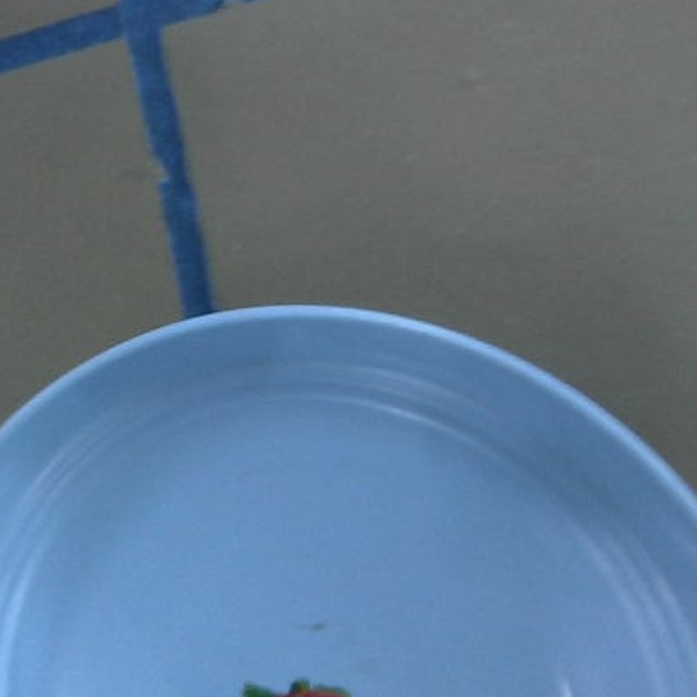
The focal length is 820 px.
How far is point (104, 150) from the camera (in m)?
0.226
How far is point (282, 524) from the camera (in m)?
0.204
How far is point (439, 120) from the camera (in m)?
0.209
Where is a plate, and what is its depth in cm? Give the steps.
Pixel: (364, 503)
Edge pixels: (338, 309), (338, 683)
Size in the image = 683 - 309 = 374 px
Actual size ≈ 9.1 cm
Distance from the camera = focal length * actual size / size in the image = 820 * 9.1 / 374 = 20.0 cm
